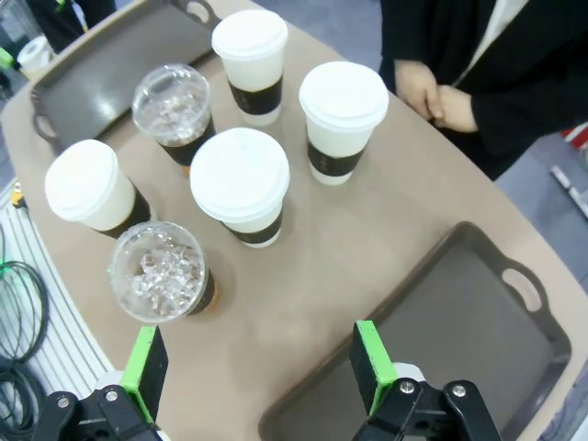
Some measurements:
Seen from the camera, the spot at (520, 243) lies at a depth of 42.9 centimetres.
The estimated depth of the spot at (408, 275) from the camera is 41.8 centimetres.
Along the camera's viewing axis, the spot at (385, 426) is 7.3 centimetres out.
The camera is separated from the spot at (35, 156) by 48.2 centimetres.
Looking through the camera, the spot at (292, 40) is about 54.5 centimetres away.
